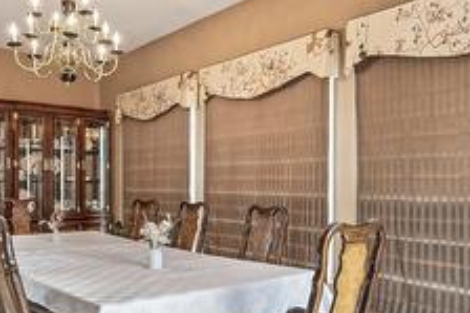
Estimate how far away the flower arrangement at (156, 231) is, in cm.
273.9
